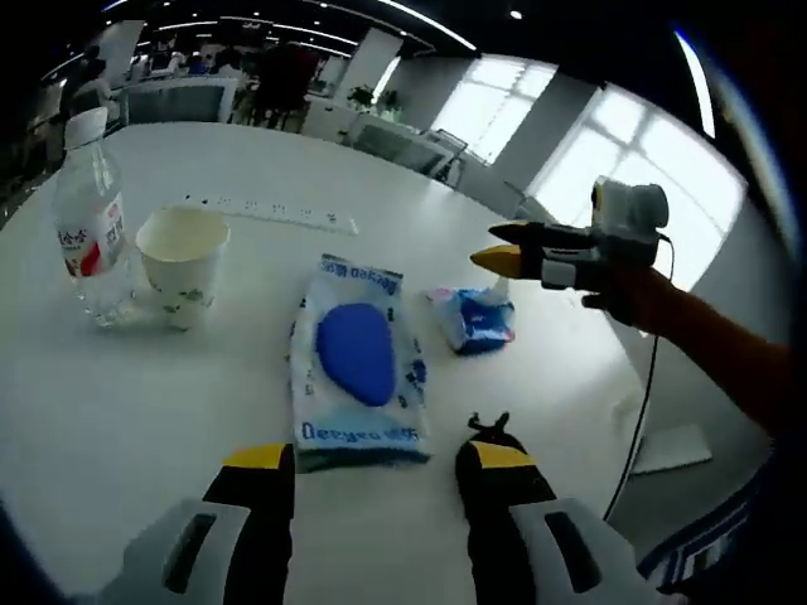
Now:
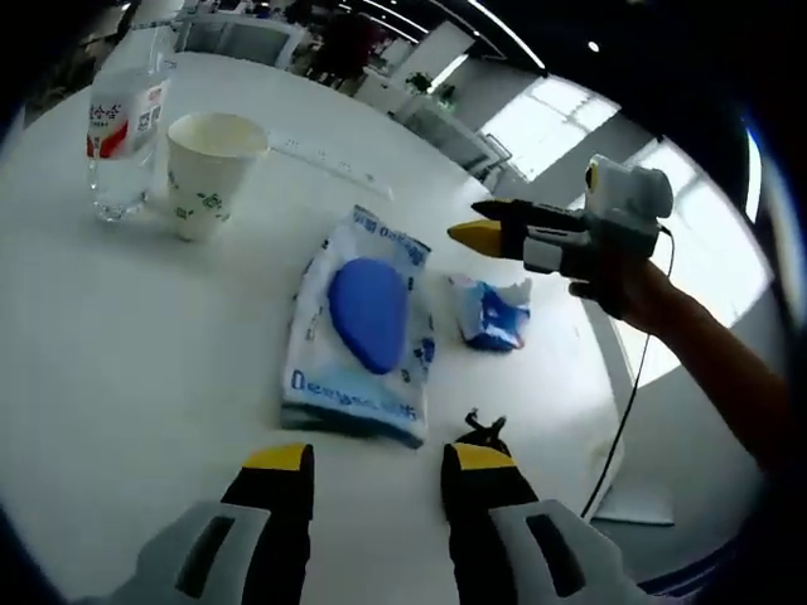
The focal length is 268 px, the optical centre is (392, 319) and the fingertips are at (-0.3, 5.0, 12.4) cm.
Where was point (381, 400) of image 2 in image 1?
[383, 430]
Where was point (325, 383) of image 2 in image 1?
[332, 427]
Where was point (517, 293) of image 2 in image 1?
[495, 291]
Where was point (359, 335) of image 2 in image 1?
[353, 377]
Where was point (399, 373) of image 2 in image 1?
[396, 401]
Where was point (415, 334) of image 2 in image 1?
[404, 360]
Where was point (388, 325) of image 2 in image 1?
[378, 359]
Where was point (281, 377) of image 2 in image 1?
[293, 432]
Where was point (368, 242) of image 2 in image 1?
[343, 288]
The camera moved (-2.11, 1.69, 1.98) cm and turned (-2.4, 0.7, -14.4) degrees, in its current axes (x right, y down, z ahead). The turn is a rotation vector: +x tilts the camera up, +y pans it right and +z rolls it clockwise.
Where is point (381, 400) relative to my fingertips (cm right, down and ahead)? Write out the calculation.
Match in image 1: (383, 430)
Lens distortion: small
With the camera's turn undone = (383, 430) rotated by (2.4, -0.7, 14.4) degrees = (354, 411)
Shift in x = 354 - 381 = -27 px
Pixels from centre = 354 - 392 = -38 px
Depth = (focal length · move right - pixels from centre · move ahead) / shift = (268 · (-2.11) - (-38) · 1.98) / (-27) = (-565.48 - (-75.24)) / (-27) = -490.24 / (-27) = 18.2 cm
Right of the camera ≈ -0.8 cm
Down from the camera ≈ 5.7 cm
From the fingertips = (right, down, depth) - fingertips = (-0.8, 5.7, 18.2) - (-0.3, 5.0, 12.4) = (-0.5, 0.7, 5.8) cm
Between the fingers? no
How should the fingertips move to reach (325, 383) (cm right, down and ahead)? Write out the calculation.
Match in image 1: (332, 427)
Lens distortion: too large to triangulate
Depth by eye ≈ 16.9 cm
Right of the camera ≈ -4.4 cm
Down from the camera ≈ 4.2 cm
From the fingertips = (right, down, depth) - fingertips = (-4.4, 4.2, 16.9) - (-0.3, 5.0, 12.4) = (-4.1, -0.8, 4.5) cm
Between the fingers? no
